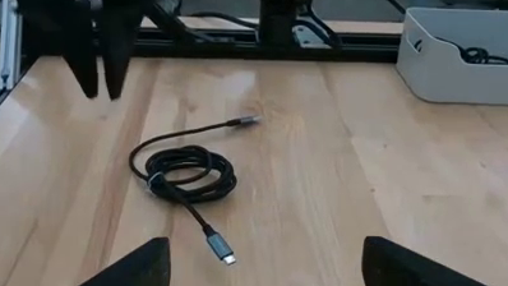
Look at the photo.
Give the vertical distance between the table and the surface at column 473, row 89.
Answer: 0.023 metres
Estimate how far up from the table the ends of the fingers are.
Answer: 0.170 metres
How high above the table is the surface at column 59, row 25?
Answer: 0.151 metres
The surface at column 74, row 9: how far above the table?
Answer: 0.158 metres
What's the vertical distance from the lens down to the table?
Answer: 0.254 metres
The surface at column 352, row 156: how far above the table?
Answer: 0.000 metres
